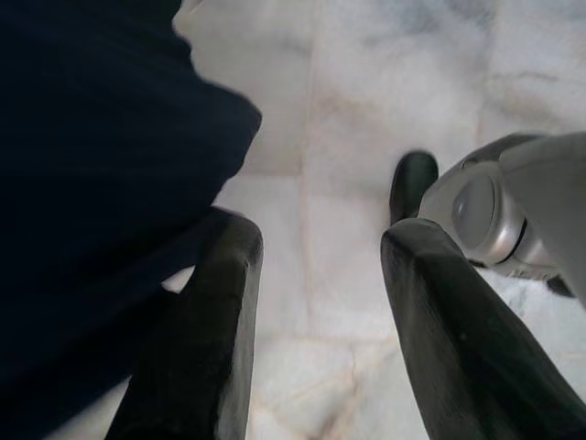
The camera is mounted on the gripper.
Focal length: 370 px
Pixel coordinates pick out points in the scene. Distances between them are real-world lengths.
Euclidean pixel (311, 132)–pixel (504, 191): 39cm
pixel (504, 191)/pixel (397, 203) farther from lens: pixel (397, 203)
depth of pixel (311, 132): 60cm
